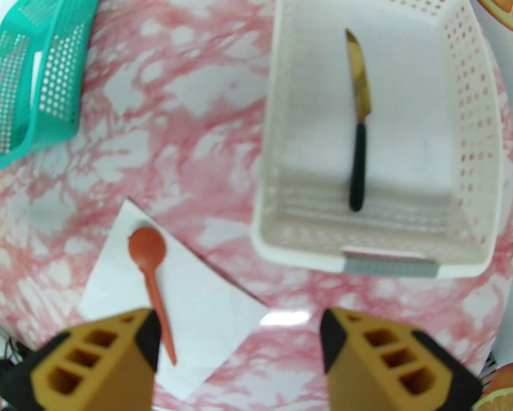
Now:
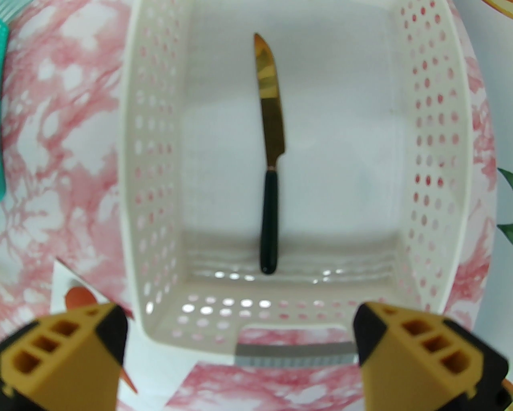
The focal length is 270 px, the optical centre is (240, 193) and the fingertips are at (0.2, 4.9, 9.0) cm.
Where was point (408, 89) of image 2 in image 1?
[453, 85]
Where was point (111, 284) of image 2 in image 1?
[189, 224]
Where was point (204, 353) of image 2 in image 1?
[317, 255]
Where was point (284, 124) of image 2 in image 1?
[370, 93]
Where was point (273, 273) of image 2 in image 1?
[358, 211]
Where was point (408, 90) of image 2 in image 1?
[453, 85]
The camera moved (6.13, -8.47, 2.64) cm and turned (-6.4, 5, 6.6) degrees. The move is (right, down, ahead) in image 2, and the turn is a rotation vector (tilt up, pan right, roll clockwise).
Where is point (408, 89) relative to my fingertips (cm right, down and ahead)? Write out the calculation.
Match in image 1: (453, 85)
Lens distortion: too large to triangulate
Estimated depth ~ 17.7 cm
Right of the camera ~ 14.2 cm
Down from the camera ~ -8.7 cm
Offset = (right, down, depth) - fingertips = (14.2, -8.7, 17.7) - (0.2, 4.9, 9.0) = (14.0, -13.6, 8.7) cm
Between the fingers? no
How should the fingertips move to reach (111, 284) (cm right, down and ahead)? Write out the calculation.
Match in image 1: (189, 224)
Lens distortion: too large to triangulate
Estimated depth ~ 24.1 cm
Right of the camera ~ -13.5 cm
Down from the camera ~ 9.4 cm
Offset = (right, down, depth) - fingertips = (-13.5, 9.4, 24.1) - (0.2, 4.9, 9.0) = (-13.7, 4.5, 15.1) cm
Between the fingers? no
